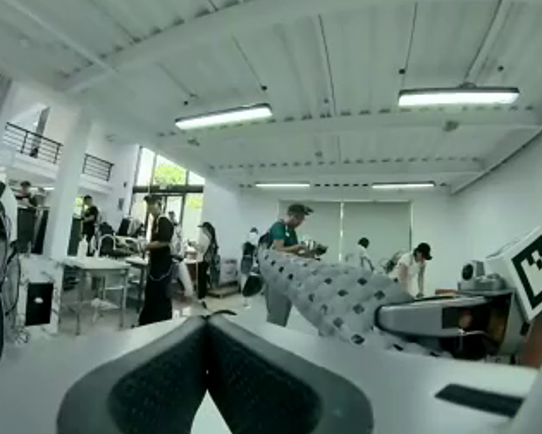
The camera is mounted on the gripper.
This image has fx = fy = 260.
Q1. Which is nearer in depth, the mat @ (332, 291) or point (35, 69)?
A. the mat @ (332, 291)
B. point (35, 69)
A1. A. the mat @ (332, 291)

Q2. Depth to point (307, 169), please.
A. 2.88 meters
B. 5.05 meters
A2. B. 5.05 meters

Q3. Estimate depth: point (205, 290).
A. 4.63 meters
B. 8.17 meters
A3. A. 4.63 meters

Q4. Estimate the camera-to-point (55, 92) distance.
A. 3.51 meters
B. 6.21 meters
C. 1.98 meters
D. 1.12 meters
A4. C. 1.98 meters

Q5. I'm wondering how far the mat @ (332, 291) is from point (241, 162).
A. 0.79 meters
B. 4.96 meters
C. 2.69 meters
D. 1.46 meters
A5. B. 4.96 meters

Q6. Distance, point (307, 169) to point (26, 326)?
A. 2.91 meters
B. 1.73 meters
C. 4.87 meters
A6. C. 4.87 meters

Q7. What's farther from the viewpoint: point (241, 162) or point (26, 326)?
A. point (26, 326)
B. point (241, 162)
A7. B. point (241, 162)

